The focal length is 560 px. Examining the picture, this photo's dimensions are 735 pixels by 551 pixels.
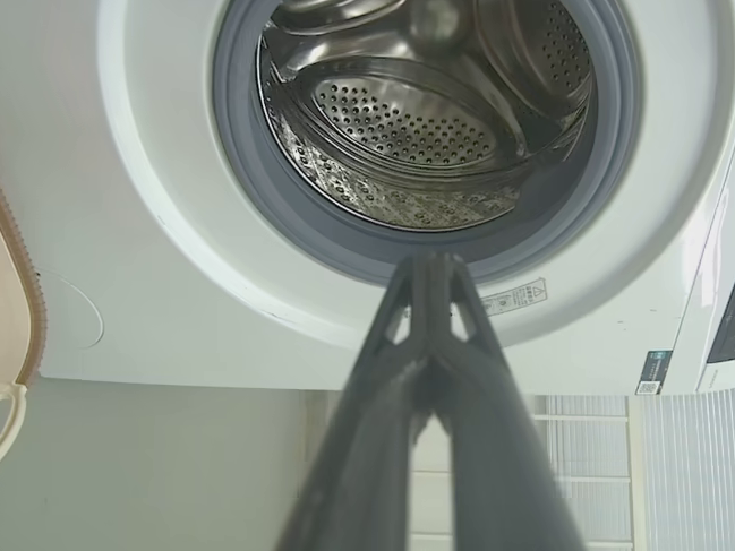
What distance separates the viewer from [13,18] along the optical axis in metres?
0.43

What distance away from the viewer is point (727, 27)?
0.35 meters

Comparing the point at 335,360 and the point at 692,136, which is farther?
the point at 335,360

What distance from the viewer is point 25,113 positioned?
479mm

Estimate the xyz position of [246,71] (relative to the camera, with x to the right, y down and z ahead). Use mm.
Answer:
(-96, -162, 448)

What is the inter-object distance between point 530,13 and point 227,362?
57.8 centimetres

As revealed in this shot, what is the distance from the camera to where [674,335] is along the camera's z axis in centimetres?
52.0

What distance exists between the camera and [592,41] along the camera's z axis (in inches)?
15.23

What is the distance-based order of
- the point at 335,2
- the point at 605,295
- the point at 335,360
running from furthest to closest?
the point at 335,2
the point at 335,360
the point at 605,295

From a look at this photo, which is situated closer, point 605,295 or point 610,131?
point 610,131

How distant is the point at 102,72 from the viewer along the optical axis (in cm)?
44.6

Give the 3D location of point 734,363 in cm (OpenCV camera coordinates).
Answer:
(38.3, 9.5, 54.4)

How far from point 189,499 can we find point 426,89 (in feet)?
2.80

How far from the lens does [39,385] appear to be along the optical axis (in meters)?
0.73

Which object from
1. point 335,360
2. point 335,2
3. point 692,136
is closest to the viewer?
point 692,136

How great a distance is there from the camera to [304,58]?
0.82 m

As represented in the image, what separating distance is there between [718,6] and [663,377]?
0.37 metres

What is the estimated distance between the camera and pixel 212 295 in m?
0.57

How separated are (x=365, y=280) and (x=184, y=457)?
0.70m

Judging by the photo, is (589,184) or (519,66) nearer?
(589,184)

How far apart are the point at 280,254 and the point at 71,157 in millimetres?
192

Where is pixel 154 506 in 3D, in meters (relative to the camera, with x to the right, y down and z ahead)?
(-0.348, 0.380, 0.988)

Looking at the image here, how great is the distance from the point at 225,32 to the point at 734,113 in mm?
391
